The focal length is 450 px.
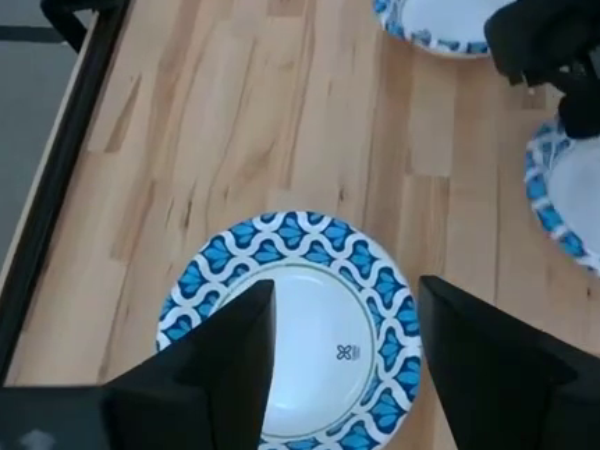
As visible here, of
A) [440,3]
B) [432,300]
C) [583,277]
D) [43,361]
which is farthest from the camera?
[440,3]

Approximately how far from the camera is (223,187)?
464 mm

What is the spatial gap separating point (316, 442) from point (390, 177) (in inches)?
9.68

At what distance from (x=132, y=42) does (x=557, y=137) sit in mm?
477

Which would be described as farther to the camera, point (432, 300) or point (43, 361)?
point (43, 361)

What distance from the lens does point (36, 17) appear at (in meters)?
1.717

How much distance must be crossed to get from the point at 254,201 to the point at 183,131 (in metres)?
0.119

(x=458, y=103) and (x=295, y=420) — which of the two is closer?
(x=295, y=420)

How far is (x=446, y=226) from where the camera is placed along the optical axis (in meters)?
0.417

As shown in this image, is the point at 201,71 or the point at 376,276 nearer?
the point at 376,276

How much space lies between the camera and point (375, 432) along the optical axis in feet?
0.996

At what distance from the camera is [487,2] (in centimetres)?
47.9

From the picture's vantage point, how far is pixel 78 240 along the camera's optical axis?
18.51 inches

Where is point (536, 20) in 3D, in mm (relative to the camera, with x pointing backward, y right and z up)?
(-303, 162, 140)

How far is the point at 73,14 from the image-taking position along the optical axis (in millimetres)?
548

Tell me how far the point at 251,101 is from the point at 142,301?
0.780 feet

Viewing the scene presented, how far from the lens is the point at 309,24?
20.09 inches

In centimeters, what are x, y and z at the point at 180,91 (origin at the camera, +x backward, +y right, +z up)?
(-50.9, -13.6, 15.2)

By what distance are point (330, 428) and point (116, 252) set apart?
277 mm

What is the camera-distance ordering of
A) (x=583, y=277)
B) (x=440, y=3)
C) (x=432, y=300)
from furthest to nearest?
(x=440, y=3) → (x=583, y=277) → (x=432, y=300)

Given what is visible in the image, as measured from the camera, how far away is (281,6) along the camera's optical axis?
0.524m

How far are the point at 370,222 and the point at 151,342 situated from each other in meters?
0.236

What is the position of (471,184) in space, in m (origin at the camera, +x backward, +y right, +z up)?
(-0.425, 0.162, 0.038)
